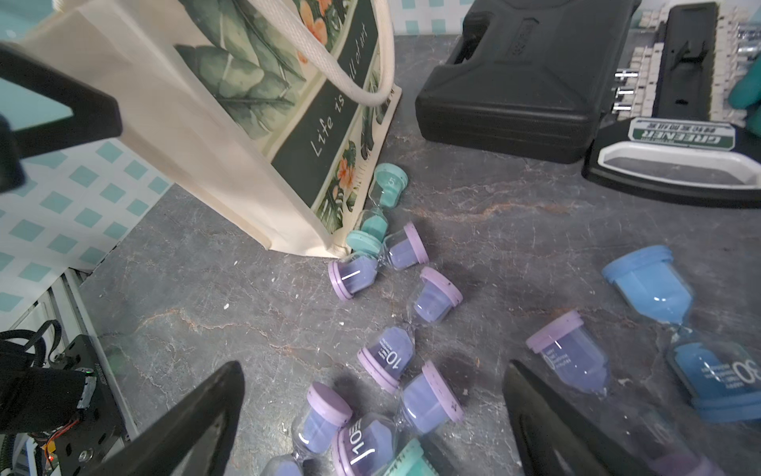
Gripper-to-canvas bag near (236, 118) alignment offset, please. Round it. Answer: left by 10 cm / up by 7 cm
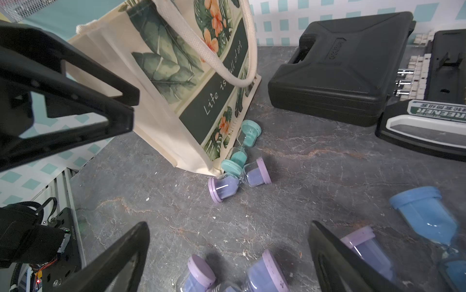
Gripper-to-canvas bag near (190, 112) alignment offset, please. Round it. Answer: left by 6 cm / up by 2 cm
